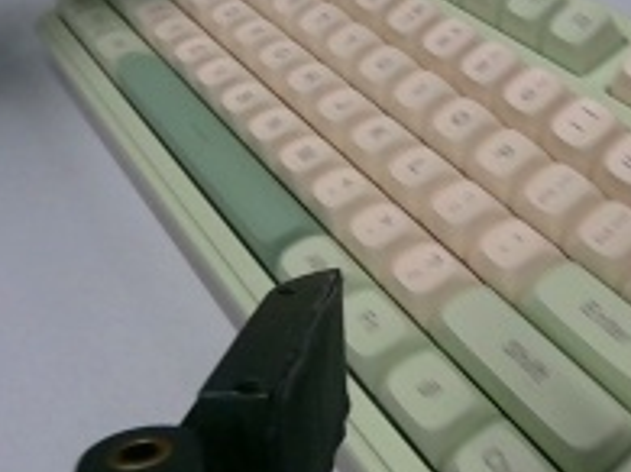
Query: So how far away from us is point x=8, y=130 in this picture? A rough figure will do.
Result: 312 millimeters
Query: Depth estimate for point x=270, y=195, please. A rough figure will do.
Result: 200 millimeters
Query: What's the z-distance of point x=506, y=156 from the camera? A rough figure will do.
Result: 178 millimeters
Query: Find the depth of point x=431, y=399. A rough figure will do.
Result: 143 millimeters
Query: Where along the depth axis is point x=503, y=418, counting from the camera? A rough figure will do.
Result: 138 millimeters
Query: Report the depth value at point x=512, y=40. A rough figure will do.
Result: 212 millimeters
